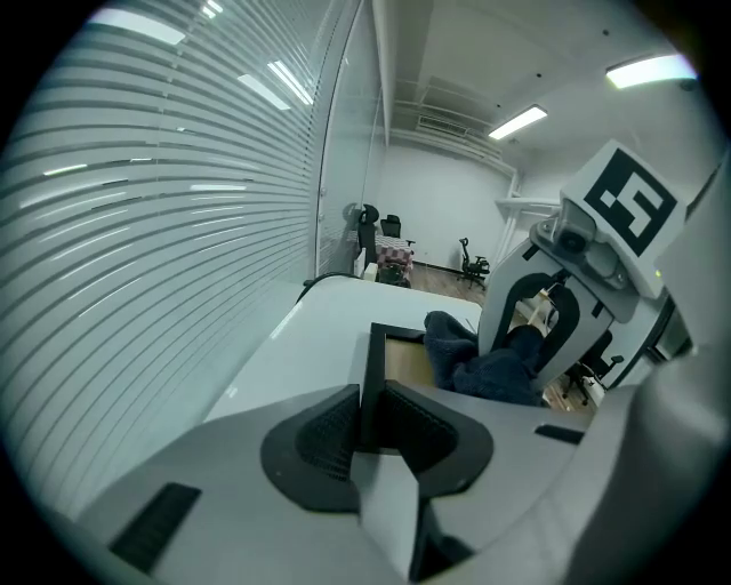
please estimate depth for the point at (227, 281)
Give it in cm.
Estimated at 30 centimetres.
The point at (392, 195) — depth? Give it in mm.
The depth is 3213 millimetres.
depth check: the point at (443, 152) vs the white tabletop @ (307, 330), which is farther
The point at (443, 152) lies farther out.
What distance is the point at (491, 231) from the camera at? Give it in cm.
Close to 316 centimetres.
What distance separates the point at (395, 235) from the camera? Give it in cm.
Roughly 337 centimetres.
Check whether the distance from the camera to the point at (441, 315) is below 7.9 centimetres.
no
